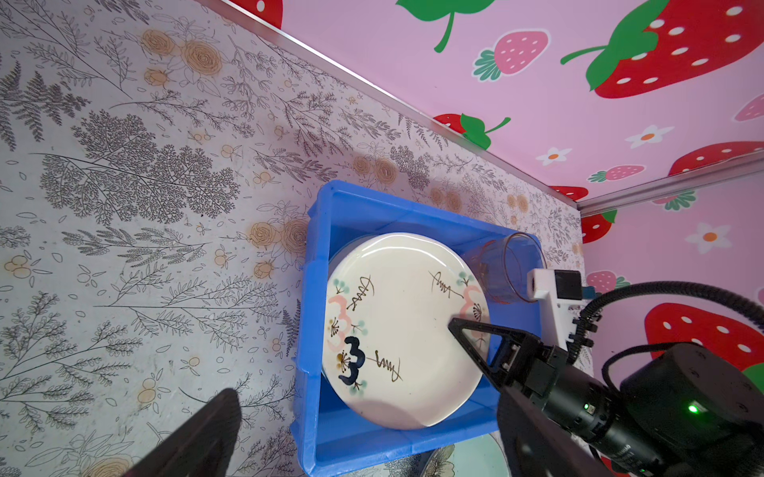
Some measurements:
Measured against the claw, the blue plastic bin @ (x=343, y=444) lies left.
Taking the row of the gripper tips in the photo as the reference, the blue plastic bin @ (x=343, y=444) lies below it.
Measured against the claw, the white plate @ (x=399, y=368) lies right.
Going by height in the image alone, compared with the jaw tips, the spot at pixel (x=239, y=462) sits lower.
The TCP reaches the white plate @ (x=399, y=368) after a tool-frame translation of 1.4 inches to the right, 6.3 inches down and 6.1 inches forward.
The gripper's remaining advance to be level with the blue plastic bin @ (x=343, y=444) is 3.4 inches.
